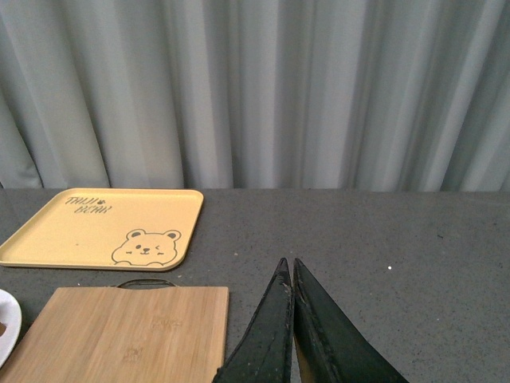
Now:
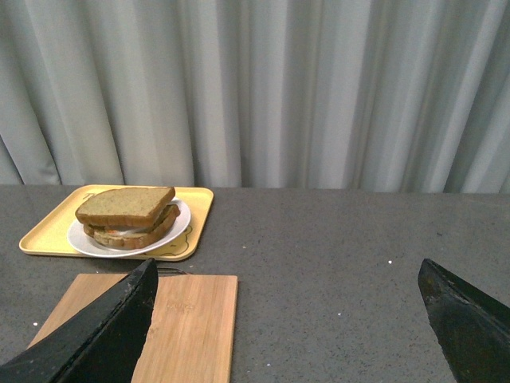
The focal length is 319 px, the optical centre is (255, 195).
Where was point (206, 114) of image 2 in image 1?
[195, 112]
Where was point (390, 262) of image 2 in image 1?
[389, 267]
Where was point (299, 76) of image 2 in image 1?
[292, 71]
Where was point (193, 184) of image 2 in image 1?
[182, 185]
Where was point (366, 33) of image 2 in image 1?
[363, 25]
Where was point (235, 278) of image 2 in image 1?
[226, 289]
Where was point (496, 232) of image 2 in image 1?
[498, 233]
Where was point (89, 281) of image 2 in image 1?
[68, 296]
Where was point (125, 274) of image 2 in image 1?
[108, 286]
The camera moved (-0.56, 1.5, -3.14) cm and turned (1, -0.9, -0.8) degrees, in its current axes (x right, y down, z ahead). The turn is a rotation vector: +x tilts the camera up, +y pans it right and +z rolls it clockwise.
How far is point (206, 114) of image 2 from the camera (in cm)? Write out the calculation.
Match in image 1: (195, 112)
Lens distortion: small
With the camera's turn undone = (195, 112) rotated by (-1, 0.9, 0.8) degrees = (202, 117)
Parallax in x = 202 - 206 = -4 px, too small to triangulate
Estimated depth: about 66.1 cm
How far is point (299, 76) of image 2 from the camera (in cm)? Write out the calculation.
Match in image 1: (292, 71)
Lens distortion: small
With the camera's turn undone = (292, 71) rotated by (-1, 0.9, 0.8) degrees = (299, 78)
Parallax in y = 78 - 76 = 2 px, too small to triangulate
Estimated depth: about 63.8 cm
